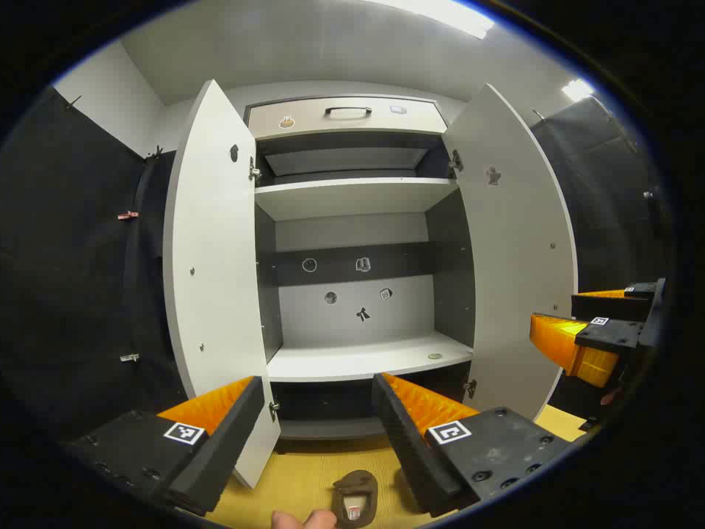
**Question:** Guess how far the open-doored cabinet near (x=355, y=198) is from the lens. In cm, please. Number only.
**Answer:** 59.3

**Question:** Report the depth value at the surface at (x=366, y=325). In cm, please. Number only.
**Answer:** 74.4

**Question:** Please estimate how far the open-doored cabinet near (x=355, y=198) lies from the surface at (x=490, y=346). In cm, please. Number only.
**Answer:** 51.0

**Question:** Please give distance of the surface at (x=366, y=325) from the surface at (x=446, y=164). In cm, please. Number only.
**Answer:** 59.3

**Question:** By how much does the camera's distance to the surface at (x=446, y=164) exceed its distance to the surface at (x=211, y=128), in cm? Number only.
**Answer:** 27.0

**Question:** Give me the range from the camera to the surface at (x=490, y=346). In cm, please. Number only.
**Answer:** 39.0

